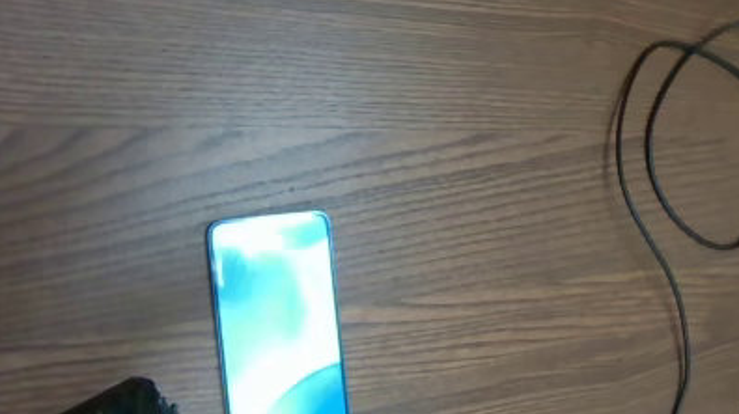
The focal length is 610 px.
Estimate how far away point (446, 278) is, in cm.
44.9
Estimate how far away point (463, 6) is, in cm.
46.6
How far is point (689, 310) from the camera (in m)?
0.56
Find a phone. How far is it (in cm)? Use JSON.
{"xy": [267, 250], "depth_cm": 38.3}
